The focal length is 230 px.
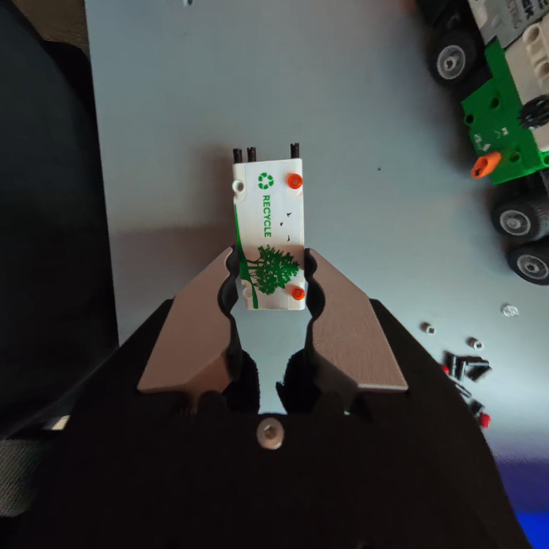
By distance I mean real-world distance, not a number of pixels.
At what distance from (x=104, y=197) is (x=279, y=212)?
13.1 cm

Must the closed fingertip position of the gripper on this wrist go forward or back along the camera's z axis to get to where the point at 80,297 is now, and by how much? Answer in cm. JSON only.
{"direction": "forward", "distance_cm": 1.9}

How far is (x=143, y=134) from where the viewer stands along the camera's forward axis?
16.0 cm

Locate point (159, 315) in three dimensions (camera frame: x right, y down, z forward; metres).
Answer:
(-0.042, 0.015, 0.085)

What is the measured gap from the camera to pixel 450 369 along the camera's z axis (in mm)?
175

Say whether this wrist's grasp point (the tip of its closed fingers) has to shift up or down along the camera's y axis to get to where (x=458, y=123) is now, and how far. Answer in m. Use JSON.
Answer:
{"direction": "up", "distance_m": 0.090}

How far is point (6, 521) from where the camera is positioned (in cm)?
24.0

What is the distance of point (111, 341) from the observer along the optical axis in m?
0.189

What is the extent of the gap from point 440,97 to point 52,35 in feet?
4.205

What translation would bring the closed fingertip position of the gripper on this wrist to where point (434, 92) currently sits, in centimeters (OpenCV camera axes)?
(11.1, -11.0, 0.6)

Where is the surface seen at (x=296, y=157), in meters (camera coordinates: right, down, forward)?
(0.012, -0.066, 0.131)

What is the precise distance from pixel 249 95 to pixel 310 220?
0.310ft

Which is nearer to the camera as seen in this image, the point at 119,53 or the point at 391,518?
the point at 391,518

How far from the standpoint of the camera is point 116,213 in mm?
165

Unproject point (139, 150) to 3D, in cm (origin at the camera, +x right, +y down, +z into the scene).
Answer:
(-9.4, -8.7, 16.1)

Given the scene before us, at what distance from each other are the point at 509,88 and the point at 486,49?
2.4 cm

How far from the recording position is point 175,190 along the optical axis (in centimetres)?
16.4

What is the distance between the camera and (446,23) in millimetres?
142

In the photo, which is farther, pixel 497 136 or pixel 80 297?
pixel 80 297

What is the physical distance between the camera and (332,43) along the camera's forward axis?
0.507ft

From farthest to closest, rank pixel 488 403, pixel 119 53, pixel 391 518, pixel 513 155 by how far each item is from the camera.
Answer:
pixel 488 403 > pixel 119 53 > pixel 513 155 > pixel 391 518

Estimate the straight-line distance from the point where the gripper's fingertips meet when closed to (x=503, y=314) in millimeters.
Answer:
180

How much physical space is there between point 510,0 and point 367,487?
0.653 feet

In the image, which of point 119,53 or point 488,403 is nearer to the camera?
point 119,53

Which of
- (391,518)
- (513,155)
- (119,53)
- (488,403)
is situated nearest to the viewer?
(391,518)

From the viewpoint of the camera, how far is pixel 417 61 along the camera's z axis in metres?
0.156

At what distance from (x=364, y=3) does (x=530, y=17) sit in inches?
3.85
